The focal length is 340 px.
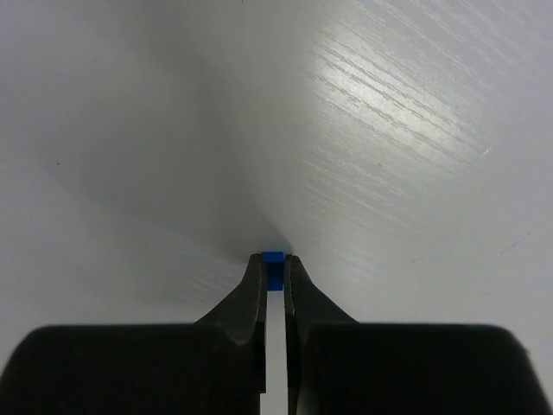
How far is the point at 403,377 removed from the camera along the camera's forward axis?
30 millimetres

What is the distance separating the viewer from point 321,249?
0.491 feet

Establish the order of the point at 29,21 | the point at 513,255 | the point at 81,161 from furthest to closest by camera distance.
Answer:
the point at 513,255
the point at 81,161
the point at 29,21

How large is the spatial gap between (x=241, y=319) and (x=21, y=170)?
116mm

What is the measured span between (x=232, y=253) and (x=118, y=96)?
0.249 ft

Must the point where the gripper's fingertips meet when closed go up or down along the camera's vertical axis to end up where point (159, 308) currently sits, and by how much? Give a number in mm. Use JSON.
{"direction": "down", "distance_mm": 25}

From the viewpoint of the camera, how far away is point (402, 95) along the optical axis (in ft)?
0.402

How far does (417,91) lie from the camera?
0.400 feet

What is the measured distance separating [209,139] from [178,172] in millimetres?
19

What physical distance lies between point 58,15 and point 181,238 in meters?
0.089

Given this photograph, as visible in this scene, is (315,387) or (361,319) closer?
(315,387)

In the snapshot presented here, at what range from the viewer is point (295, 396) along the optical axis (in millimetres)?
62

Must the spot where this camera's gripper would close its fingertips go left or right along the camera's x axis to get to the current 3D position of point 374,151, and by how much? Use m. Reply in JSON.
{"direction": "right", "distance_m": 0.038}

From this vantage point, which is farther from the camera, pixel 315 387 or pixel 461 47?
pixel 461 47

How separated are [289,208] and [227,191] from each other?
2.6cm

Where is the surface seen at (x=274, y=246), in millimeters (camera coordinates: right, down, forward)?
(-4, 15, 149)

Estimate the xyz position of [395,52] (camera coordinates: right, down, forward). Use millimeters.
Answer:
(39, -55, 116)

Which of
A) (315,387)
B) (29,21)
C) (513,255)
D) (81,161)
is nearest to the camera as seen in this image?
(315,387)

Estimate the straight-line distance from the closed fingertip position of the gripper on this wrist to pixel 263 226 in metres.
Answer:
0.017

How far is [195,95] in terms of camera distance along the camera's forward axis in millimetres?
122

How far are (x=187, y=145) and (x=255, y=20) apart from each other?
5.0 cm

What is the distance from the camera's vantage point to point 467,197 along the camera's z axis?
5.51 inches

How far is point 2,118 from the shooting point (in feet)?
0.407

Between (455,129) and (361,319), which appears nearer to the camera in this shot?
(455,129)

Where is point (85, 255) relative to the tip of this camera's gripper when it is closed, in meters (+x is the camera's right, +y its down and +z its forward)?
(-0.085, -0.002, 0.001)

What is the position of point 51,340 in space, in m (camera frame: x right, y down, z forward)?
(-0.022, 0.012, 0.033)

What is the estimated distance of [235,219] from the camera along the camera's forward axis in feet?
0.469
